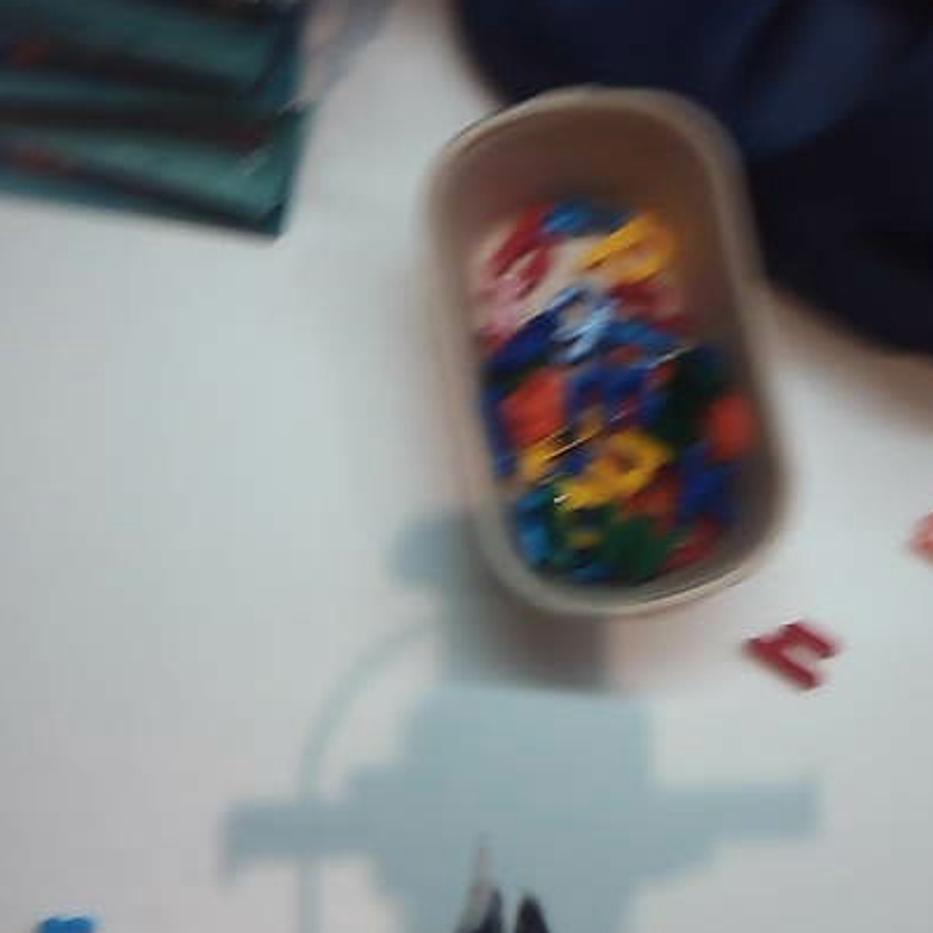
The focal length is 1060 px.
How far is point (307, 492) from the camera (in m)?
0.40
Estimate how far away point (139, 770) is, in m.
0.37
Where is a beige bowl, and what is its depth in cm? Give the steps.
Location: (756, 454)
Opposite edges: (558, 91), (642, 613)
Span in pixels = √((642 − 558)² + (613 − 91)²) = 529 px
Physical span ≈ 19.5 cm
Distance from the camera = focal length × physical span / span in pixels = 1060 × 19.5 / 529 = 39.1 cm
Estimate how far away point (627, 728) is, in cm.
40.3
